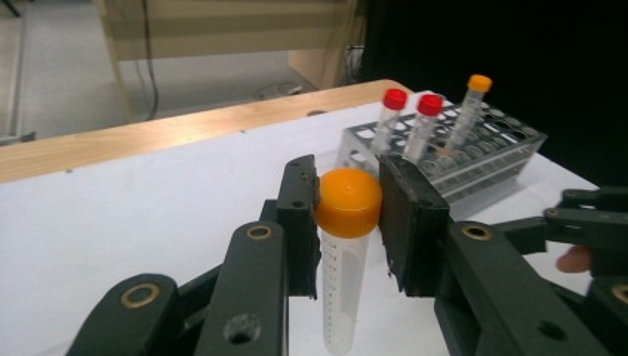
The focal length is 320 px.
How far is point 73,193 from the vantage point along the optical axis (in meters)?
0.315

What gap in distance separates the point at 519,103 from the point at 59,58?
2485 millimetres

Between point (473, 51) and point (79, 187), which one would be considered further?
point (473, 51)

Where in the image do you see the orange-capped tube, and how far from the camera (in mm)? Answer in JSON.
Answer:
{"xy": [341, 260], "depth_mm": 100}

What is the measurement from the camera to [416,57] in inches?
54.13

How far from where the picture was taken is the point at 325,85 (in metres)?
1.940

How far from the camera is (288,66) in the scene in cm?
236.8

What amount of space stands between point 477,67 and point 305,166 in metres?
1.247

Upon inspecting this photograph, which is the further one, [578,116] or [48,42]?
[48,42]

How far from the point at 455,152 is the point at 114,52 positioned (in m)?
1.450

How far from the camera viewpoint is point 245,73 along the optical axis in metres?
2.172

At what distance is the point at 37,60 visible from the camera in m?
1.934

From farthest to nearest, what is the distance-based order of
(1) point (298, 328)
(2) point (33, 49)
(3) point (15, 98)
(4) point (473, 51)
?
(2) point (33, 49) > (3) point (15, 98) > (4) point (473, 51) > (1) point (298, 328)

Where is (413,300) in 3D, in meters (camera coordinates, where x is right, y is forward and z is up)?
(0.087, 0.279, -0.106)

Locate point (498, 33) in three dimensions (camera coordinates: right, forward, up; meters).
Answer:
(0.602, 1.039, 0.471)

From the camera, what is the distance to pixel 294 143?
1.419 feet

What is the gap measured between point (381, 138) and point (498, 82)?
0.981 metres

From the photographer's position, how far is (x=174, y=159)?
374 mm

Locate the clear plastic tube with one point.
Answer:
[341, 287]
